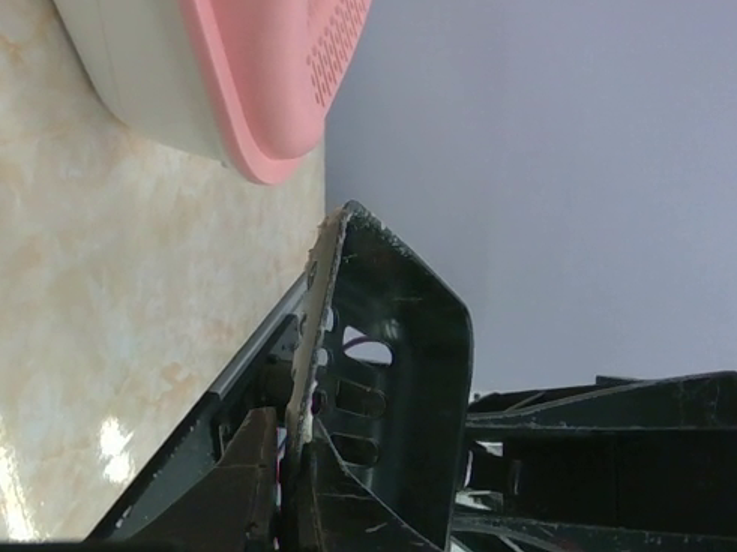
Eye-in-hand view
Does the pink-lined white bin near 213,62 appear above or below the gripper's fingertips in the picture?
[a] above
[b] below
a
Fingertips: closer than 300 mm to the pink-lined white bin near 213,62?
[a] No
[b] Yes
b
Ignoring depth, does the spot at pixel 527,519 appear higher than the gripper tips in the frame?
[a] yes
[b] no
b
